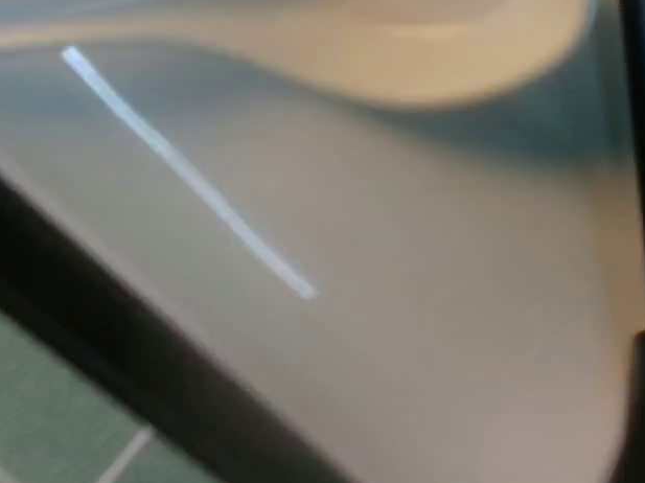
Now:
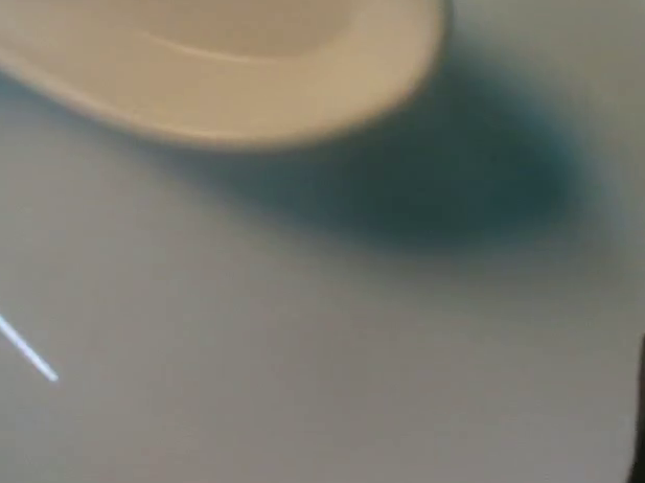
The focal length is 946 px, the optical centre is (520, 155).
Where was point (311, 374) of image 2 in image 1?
[513, 280]
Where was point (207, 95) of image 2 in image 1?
[410, 70]
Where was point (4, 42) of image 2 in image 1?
[260, 48]
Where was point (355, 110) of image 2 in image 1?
[524, 66]
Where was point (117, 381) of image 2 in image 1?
[369, 297]
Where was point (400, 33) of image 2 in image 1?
[552, 1]
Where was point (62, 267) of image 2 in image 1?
[319, 214]
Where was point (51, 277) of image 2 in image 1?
[313, 223]
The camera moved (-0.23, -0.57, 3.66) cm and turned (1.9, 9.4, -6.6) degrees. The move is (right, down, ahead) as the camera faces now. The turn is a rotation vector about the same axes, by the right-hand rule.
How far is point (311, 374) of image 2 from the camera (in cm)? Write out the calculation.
In image 1: (513, 280)
Lens distortion: small
Without the rotation = (513, 280) rotated by (-1.9, -9.4, 6.6) degrees = (339, 304)
Disparity in y = 304 - 374 = -70 px
Pixels from centre = 304 - 155 = 149 px
Depth = (focal length * move down - pixels from centre * move ahead) / disparity = (946 * (-0.57) - 149 * 3.66) / (-70) = (-539.22 - 545.34) / (-70) = -1084.56 / (-70) = 15.5 cm
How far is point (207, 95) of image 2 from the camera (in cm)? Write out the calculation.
In image 1: (410, 70)
Lens distortion: small
Without the rotation = (410, 70) rotated by (-1.9, -9.4, 6.6) degrees = (258, 78)
Disparity in x = 258 - 207 = 51 px
Pixels from centre = 258 - 520 = -262 px
Depth = (focal length * move right - pixels from centre * move ahead) / disparity = (946 * (-0.23) - (-262) * 3.66) / 51 = (-217.58 - (-958.92)) / 51 = 741.34 / 51 = 14.5 cm
